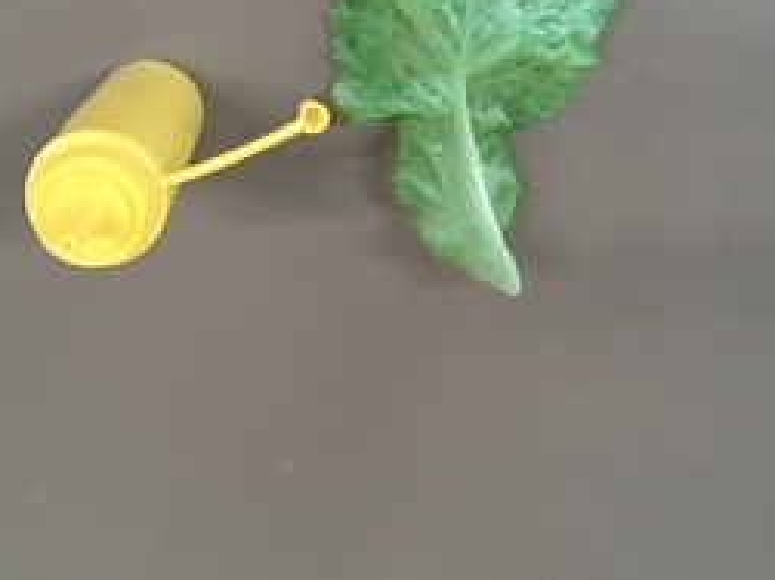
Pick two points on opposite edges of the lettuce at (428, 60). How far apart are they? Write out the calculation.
True span ≈ 10.6 cm
Edges: (330, 26), (561, 106)
Span in pixels = √((561 - 330)² + (106 - 26)²) = 244 px
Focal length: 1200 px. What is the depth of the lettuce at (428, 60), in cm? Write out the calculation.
Depth = focal length × true span / span in pixels = 1200 × 10.6 / 244 = 52.1 cm
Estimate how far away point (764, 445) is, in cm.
56.4
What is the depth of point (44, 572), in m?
0.593
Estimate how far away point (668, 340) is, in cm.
55.0
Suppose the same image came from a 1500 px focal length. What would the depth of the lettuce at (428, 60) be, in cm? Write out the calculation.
Depth = focal length × true span / span in pixels = 1500 × 10.6 / 244 = 65.2 cm
